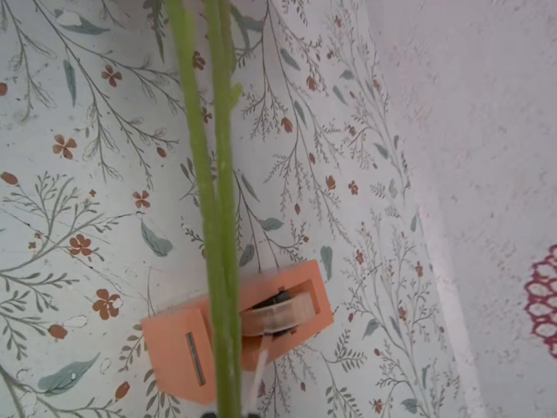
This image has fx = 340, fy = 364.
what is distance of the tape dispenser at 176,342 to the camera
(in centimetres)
Roughly 17.1 centimetres from the viewpoint.
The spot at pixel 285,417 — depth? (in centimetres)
Looks like 26.3 centimetres.
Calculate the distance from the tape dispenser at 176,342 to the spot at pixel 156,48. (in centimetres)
Best guess: 21.0 centimetres.
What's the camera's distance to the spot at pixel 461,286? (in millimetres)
513 millimetres.
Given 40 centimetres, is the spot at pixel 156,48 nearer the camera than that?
yes
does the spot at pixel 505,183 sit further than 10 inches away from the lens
yes
